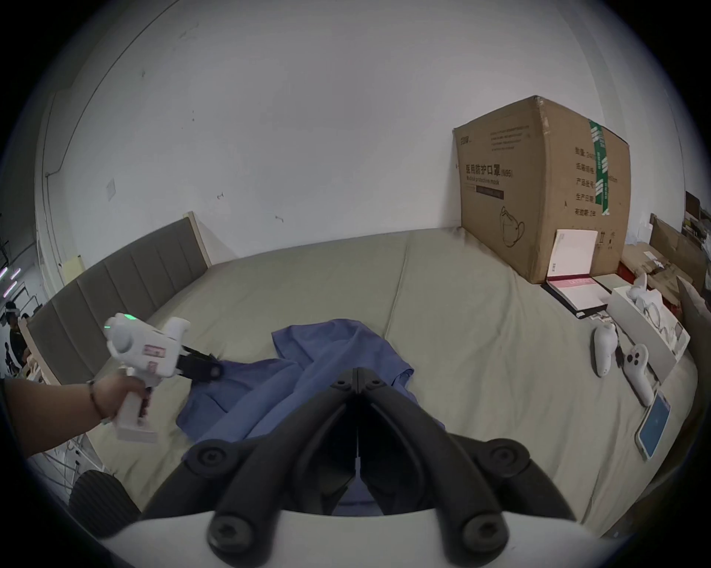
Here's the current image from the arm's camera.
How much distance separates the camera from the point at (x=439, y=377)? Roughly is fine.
11 inches from the camera.
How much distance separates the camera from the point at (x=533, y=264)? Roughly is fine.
17 inches from the camera.
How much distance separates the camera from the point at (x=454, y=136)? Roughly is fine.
30 inches from the camera.
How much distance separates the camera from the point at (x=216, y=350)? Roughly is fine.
16 inches from the camera.
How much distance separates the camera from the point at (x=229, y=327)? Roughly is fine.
20 inches from the camera.
